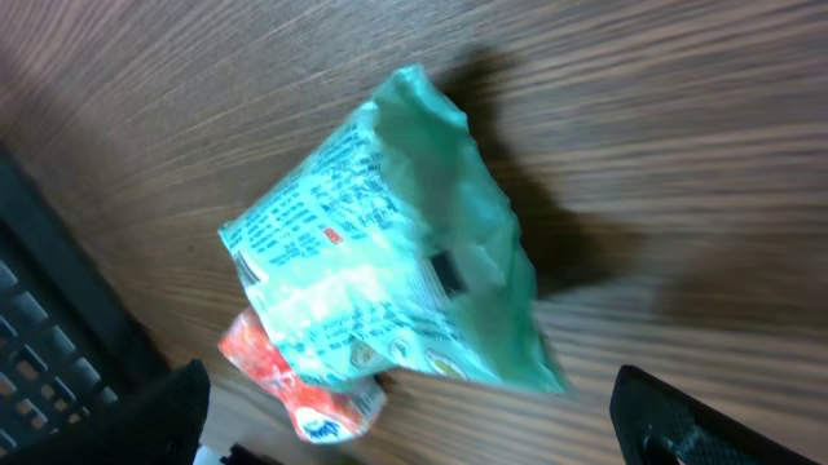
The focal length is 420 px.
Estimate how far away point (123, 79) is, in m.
0.182
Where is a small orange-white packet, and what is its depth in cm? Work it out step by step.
Pixel: (331, 417)
Endpoints: (221, 342), (369, 426)
Size in pixels = √((369 − 221)² + (426 − 342)²) = 170 px
True size ≈ 7.9 cm
Distance from the camera = focal length × true size / size in pixels = 420 × 7.9 / 170 = 19.5 cm
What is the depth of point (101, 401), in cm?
36.7
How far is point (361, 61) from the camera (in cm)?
11.3
